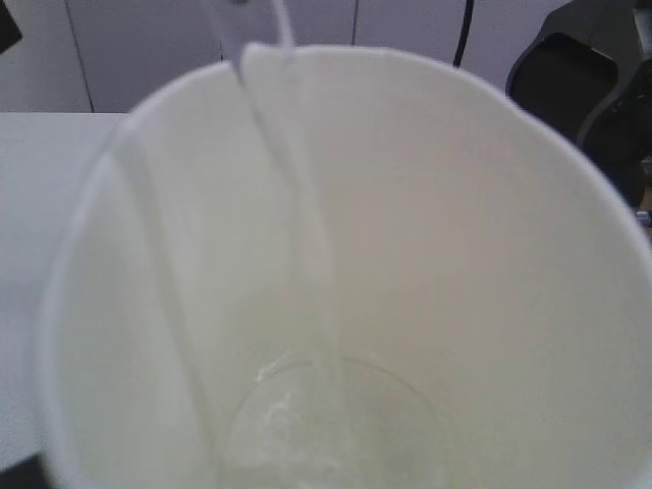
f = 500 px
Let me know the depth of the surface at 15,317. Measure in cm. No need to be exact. Approximately 38 cm.
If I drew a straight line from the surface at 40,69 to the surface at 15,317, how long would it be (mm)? Approximately 1115 mm.
